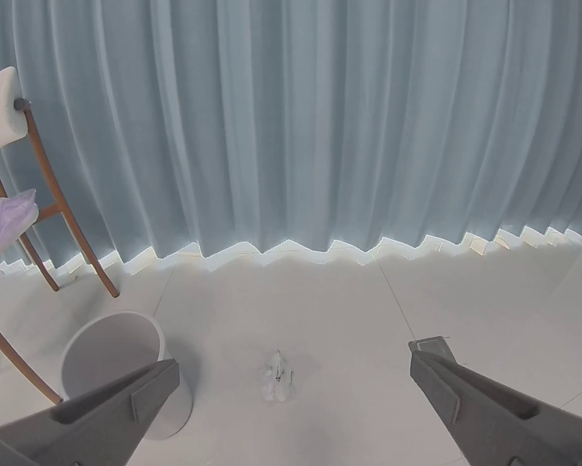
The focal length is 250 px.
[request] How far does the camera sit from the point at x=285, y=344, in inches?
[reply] 26.0
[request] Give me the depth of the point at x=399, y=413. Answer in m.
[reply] 0.474
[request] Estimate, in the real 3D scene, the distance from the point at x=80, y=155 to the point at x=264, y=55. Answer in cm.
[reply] 67.2
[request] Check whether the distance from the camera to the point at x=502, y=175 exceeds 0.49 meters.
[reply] yes
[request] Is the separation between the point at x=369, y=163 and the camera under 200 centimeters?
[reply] yes
